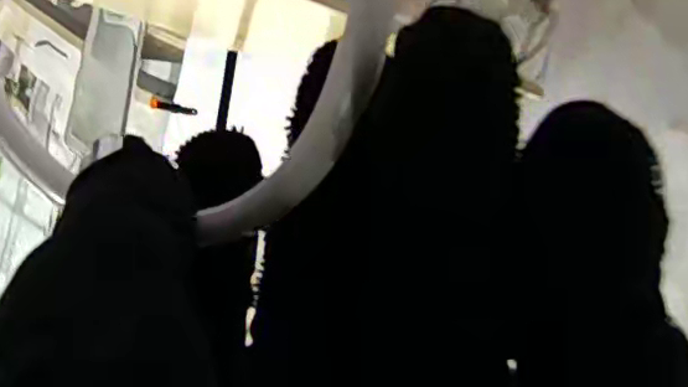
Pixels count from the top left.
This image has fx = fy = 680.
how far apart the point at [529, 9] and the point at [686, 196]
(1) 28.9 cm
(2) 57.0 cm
1

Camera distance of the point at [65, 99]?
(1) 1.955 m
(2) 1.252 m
1

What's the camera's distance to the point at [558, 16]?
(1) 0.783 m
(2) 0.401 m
1

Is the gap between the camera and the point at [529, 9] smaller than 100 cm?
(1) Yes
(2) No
1

